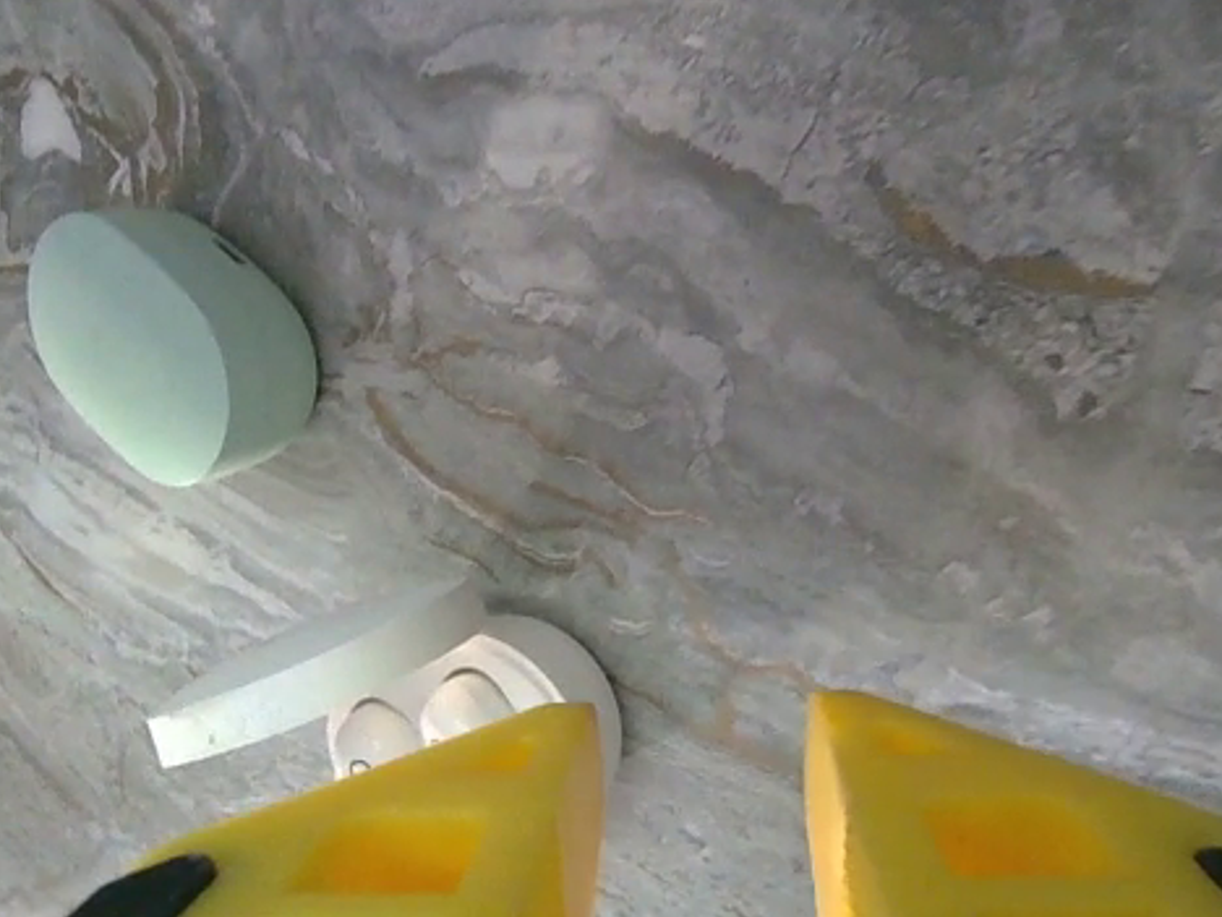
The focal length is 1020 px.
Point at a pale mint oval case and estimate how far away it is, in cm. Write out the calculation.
Position in the image: (171, 343)
Endpoints: (51, 225), (276, 450)
Apparent size = sqrt((276 - 51)^2 + (450 - 225)^2) = 318 px
Real size: about 5.9 cm
Depth = focal length * real size / apparent size = 1020 * 5.9 / 318 = 18.9 cm
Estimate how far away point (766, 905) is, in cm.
16.9
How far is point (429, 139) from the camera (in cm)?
17.5
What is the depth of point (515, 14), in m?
0.163
